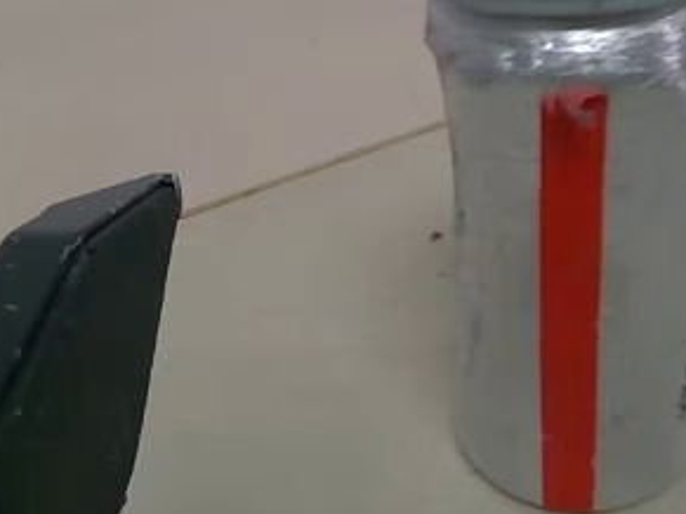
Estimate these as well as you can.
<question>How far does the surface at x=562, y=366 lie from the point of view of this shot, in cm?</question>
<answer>The surface at x=562, y=366 sits about 16.4 centimetres away.</answer>
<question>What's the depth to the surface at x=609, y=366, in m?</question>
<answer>0.164 metres or so.</answer>
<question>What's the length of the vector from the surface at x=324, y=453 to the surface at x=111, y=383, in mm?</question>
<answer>That's roughly 123 millimetres.</answer>
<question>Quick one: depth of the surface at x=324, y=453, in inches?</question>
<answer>It's roughly 7.9 inches from the lens.</answer>
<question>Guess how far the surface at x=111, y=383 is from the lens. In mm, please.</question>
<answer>82 millimetres.</answer>
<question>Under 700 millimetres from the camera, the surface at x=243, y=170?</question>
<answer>Yes</answer>
